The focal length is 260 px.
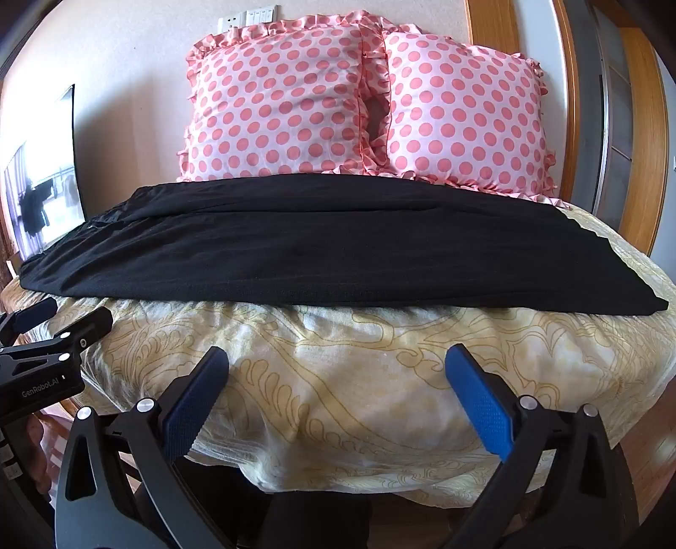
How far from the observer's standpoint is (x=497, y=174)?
0.43 m

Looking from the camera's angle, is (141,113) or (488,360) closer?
(488,360)

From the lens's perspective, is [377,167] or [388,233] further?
[377,167]

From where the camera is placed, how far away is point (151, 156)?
24.63 inches

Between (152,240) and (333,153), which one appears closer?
(152,240)

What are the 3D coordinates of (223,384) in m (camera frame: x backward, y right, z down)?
(-0.098, -0.049, 0.047)

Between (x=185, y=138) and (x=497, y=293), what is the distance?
76.5cm

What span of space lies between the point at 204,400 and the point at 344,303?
89 mm

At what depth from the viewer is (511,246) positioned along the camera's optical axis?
0.21m

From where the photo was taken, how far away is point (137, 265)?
0.653 feet

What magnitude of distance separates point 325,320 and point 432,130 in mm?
464

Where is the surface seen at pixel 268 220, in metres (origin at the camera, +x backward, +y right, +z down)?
(-0.276, -0.076, -0.059)

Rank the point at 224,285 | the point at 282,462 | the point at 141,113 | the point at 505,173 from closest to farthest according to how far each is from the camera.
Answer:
the point at 282,462, the point at 224,285, the point at 505,173, the point at 141,113

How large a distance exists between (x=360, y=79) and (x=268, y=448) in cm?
63.1

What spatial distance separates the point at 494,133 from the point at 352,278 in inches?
18.79

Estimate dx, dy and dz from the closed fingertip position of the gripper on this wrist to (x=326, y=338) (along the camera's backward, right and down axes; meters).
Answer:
(0.002, -0.006, -0.005)

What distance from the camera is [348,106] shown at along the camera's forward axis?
46.7 centimetres

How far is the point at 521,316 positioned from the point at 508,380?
5.0cm

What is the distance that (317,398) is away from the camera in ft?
0.32

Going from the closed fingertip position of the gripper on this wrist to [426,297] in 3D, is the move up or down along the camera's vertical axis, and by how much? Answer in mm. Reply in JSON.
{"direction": "up", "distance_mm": 24}

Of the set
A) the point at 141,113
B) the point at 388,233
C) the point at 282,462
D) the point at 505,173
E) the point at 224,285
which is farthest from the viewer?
the point at 141,113

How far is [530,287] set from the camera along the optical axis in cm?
14.2

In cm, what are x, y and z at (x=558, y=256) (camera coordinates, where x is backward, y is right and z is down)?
(-20.4, 23.7, -2.0)

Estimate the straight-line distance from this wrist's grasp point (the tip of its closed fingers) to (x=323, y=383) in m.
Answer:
0.03

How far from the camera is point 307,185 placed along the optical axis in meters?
0.38

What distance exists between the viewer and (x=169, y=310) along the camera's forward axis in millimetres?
146

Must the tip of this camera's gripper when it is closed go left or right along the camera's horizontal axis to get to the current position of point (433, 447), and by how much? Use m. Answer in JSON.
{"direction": "right", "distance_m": 0.040}
